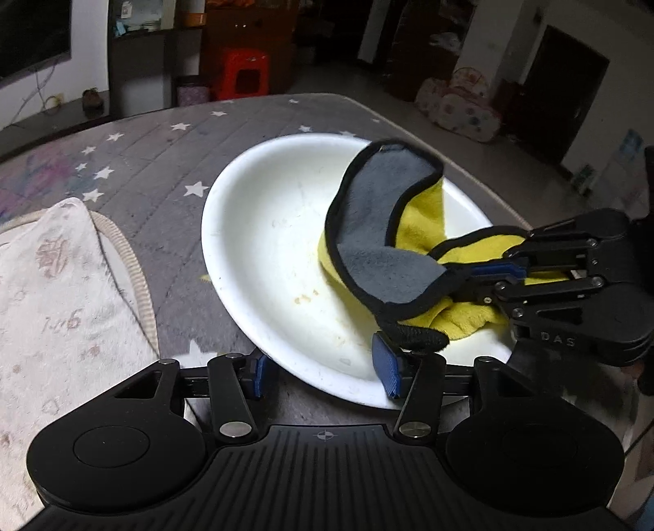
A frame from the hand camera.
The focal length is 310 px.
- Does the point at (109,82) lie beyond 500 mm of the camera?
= Yes.
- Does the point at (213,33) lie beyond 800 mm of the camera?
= Yes.
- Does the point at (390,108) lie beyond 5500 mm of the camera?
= No.
